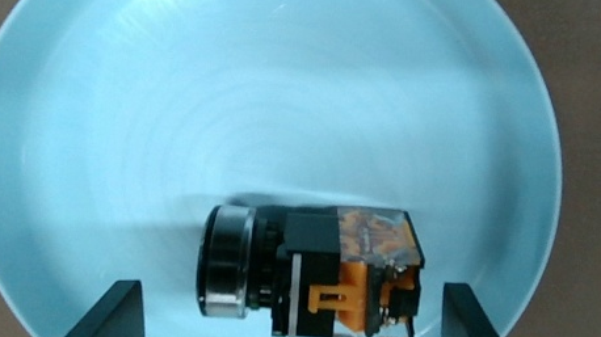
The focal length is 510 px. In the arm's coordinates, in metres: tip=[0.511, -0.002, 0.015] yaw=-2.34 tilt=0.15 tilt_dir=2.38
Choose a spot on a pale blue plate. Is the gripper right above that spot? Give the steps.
Pale blue plate: pixel (268, 59)
Where the gripper would land: (292, 310)
Error right in the image ≈ -0.006 m
Error up in the image ≈ 0.080 m
Image right, in the arm's axes = (cos(yaw), sin(yaw)) = (cos(-2.34), sin(-2.34)) = (-0.696, -0.718)
Image up, in the arm's axes = (-sin(yaw), cos(yaw)) = (0.718, -0.696)
Move = error right * image right + error up * image up = -0.006 * (-0.696, -0.718) + 0.080 * (0.718, -0.696) = (0.062, -0.051) m
Goal = tip + move = (0.511, -0.002) + (0.062, -0.051) = (0.573, -0.053) m
Length of the move = sqrt(0.062^2 + (-0.051)^2) = 0.080 m
Lined up (within 0.02 m)? 0.080 >= 0.02, so no
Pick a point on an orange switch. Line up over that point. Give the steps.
Orange switch: pixel (322, 272)
Where the gripper would land: (292, 310)
Error right in the image ≈ 0.010 m
Error up in the image ≈ 0.022 m
Image right, in the arm's axes = (cos(yaw), sin(yaw)) = (cos(-2.34), sin(-2.34)) = (-0.696, -0.718)
Image up, in the arm's axes = (-sin(yaw), cos(yaw)) = (0.718, -0.696)
Move = error right * image right + error up * image up = 0.010 * (-0.696, -0.718) + 0.022 * (0.718, -0.696) = (0.009, -0.022) m
Goal = tip + move = (0.511, -0.002) + (0.009, -0.022) = (0.520, -0.024) m
Length of the move = sqrt(0.009^2 + (-0.022)^2) = 0.024 m
Already lined up (within 0.02 m)? 0.024 >= 0.02, so no
